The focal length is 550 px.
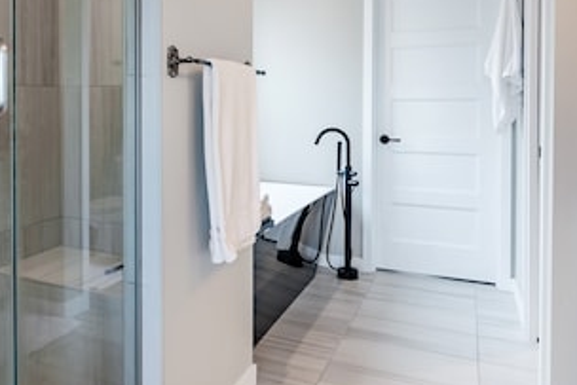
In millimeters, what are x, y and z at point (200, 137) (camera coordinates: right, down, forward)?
(-313, -193, 1872)

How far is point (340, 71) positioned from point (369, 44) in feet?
0.91

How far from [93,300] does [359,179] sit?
270 cm

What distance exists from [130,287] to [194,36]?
0.83 meters

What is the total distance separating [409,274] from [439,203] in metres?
0.54

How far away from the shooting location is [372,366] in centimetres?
272

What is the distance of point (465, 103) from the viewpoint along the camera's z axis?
3898 millimetres

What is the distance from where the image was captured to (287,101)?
4.18m

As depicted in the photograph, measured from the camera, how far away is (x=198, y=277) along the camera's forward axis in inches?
75.4

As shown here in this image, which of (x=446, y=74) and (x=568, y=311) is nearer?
(x=568, y=311)

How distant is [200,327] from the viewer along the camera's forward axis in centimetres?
194

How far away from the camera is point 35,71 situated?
1.53 metres

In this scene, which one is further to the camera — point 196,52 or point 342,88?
point 342,88

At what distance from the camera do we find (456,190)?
158 inches

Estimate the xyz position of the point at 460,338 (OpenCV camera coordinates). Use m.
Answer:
(0.84, 0.72, 3.12)

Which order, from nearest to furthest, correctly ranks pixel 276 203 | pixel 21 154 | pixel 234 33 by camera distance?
pixel 21 154 → pixel 234 33 → pixel 276 203

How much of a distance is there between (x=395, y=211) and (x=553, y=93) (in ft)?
6.87

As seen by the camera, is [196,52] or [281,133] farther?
[281,133]

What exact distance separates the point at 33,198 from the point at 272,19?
9.66ft

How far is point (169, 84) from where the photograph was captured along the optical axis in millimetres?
1620

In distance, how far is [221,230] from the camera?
1.84 m

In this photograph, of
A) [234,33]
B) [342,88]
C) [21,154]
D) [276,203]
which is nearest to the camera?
[21,154]

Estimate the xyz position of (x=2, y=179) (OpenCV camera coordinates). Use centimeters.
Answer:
(-93, -4, 167)
